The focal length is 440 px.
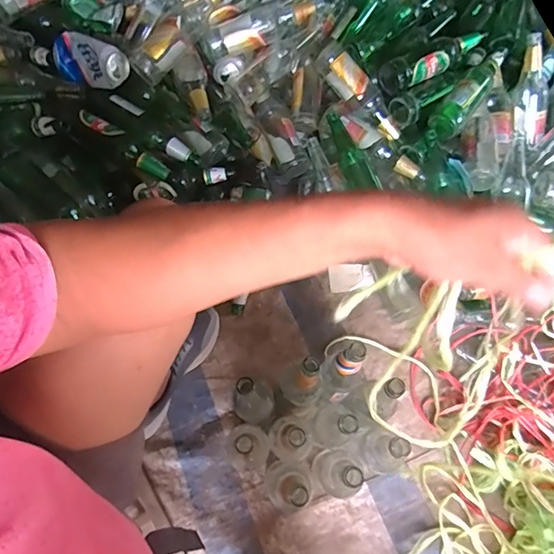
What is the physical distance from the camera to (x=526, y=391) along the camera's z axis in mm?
813

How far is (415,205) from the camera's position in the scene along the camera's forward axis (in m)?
0.305

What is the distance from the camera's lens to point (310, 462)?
80.5 centimetres

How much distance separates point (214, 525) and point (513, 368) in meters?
0.599

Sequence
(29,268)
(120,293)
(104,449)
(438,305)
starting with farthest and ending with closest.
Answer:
(104,449) > (438,305) > (120,293) > (29,268)

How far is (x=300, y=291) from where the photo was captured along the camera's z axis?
0.948 meters

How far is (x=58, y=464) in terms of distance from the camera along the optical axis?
346 millimetres

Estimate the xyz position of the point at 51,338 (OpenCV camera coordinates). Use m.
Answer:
(-0.168, 0.046, 0.330)

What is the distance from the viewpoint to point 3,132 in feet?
2.820

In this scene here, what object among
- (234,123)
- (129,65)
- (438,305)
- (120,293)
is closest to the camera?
(120,293)

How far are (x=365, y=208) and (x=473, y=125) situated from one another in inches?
30.11

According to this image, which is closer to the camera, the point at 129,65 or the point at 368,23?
the point at 129,65

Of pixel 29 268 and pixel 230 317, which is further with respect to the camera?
pixel 230 317

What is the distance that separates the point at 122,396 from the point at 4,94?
75.6cm

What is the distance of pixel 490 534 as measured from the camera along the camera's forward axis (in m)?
0.758

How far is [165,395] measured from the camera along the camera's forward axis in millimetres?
775

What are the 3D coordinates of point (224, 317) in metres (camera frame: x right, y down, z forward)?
(-0.107, 0.083, 0.903)

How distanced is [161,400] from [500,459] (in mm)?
596

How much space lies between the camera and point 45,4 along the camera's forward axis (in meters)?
0.854

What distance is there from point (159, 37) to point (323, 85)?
1.217 ft

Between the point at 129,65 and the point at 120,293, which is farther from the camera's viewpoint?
the point at 129,65

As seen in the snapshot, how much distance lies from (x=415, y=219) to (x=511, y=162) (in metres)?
0.704

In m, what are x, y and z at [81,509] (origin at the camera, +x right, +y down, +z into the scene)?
(-0.150, 0.177, 0.340)
